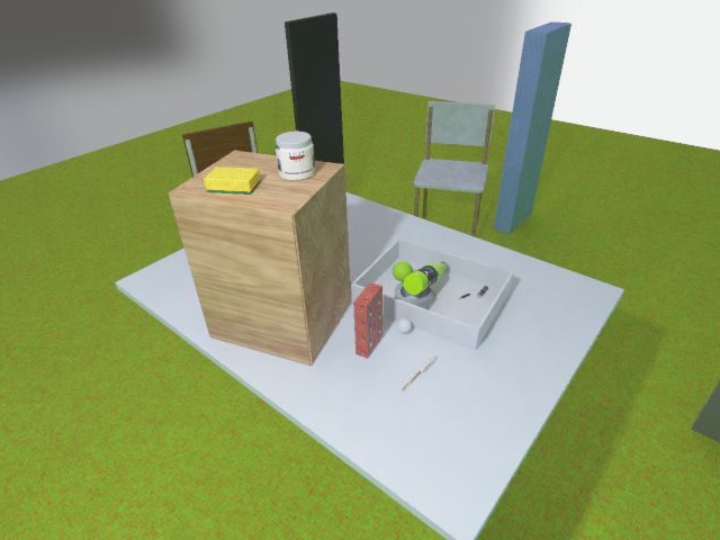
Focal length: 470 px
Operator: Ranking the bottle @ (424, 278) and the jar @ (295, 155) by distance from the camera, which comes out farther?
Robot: The bottle
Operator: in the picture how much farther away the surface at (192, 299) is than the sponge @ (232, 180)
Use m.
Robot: 0.44 m
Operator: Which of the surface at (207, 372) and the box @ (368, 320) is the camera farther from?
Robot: The surface at (207, 372)
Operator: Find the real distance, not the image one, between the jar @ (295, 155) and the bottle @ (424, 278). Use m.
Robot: 0.52 m
